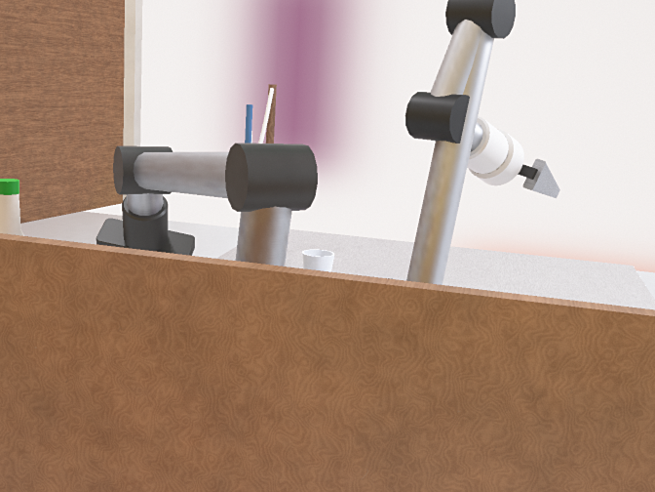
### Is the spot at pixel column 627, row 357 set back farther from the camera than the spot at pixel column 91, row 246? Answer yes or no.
No.

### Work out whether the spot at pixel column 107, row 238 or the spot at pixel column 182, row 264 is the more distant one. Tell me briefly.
That would be the spot at pixel column 107, row 238.

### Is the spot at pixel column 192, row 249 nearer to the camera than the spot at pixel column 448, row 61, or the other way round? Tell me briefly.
The nearer one is the spot at pixel column 448, row 61.

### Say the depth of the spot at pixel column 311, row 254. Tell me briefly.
Depth: 174.8 centimetres.

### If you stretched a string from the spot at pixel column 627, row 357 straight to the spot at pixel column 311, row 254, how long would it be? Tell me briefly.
My estimate is 114.2 centimetres.

